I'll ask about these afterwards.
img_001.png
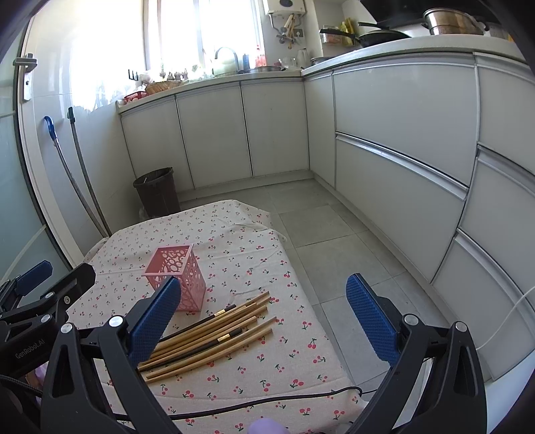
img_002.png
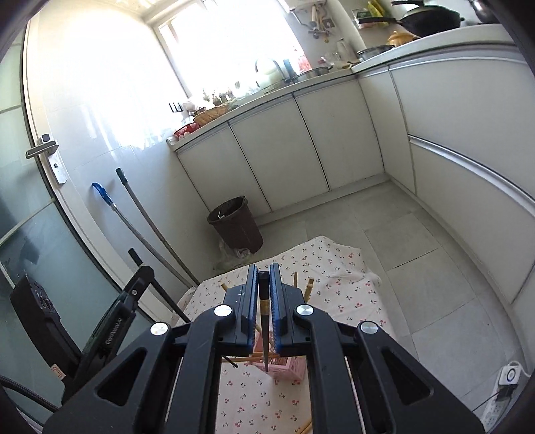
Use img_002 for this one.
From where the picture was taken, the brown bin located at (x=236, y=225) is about 111.1 cm away.
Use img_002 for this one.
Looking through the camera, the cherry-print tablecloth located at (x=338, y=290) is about 46.0 cm away.
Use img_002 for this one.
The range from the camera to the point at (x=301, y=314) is 7.4 cm.
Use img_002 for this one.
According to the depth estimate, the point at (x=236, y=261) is 114.3 cm from the camera.
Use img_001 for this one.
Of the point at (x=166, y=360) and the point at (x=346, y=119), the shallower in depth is the point at (x=166, y=360).
